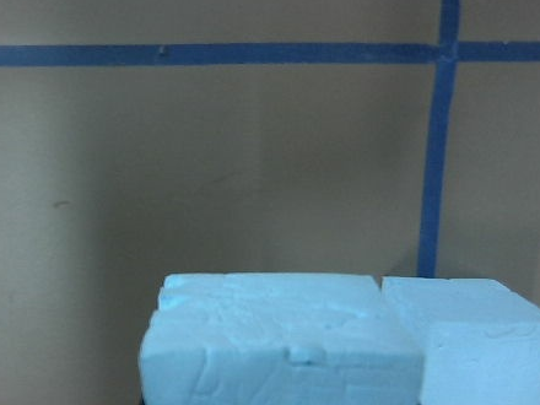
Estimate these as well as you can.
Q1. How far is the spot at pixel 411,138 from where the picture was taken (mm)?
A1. 293

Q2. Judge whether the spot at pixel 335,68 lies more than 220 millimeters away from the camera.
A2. yep

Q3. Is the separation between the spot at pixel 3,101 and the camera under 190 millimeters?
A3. nope

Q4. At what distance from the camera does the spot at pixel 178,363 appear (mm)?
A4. 120

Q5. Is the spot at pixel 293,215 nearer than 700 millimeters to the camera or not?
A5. yep

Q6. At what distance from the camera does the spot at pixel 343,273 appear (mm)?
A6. 304

